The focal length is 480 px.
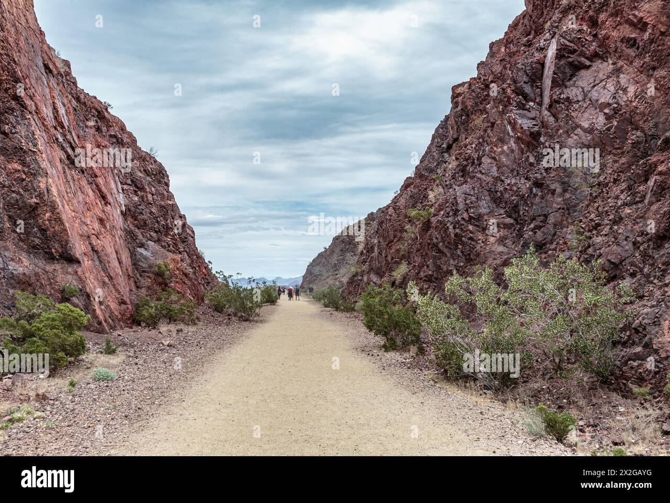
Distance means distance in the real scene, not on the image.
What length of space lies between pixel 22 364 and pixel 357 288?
2617cm

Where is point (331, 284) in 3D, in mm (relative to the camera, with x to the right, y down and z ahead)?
(-335, 3587, 51470)

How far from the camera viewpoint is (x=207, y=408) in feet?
28.2

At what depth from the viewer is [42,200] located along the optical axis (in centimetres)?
1395

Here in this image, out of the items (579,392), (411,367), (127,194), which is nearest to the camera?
(579,392)

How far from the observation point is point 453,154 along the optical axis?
25857mm

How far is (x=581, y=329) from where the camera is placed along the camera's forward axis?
893 centimetres

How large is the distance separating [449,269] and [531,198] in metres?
5.06

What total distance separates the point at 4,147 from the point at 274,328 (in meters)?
12.8

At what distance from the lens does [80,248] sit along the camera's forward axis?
15351 mm

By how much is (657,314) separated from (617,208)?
4038 millimetres

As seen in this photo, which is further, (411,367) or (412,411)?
(411,367)

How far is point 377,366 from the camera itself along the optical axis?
42.2ft

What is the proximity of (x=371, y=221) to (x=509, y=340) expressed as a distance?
159 ft

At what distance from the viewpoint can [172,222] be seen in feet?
87.6

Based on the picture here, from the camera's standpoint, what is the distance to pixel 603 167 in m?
12.9

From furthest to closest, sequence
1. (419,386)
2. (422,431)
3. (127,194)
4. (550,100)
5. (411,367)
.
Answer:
(127,194) → (550,100) → (411,367) → (419,386) → (422,431)

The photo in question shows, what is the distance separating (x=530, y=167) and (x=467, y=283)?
4.63m

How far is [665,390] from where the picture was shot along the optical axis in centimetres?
661

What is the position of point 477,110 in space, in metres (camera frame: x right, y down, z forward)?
(7.08, -6.96, 23.73)

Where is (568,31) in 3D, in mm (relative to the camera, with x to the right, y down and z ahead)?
(7534, -7099, 15456)

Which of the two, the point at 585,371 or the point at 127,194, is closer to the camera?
the point at 585,371
